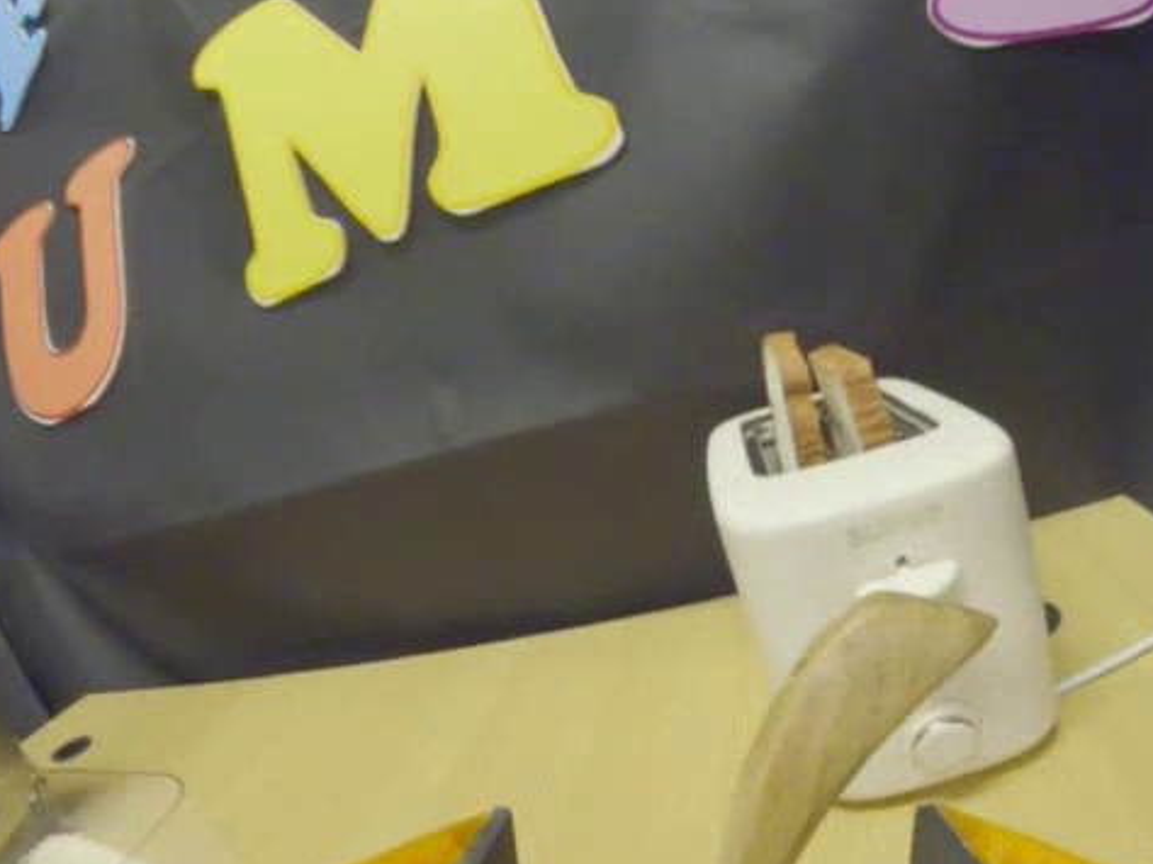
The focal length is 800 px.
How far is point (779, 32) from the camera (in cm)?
39.7
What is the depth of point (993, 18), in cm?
36.2
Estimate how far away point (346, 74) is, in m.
0.47
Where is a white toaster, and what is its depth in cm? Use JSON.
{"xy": [889, 519], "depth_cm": 29.2}
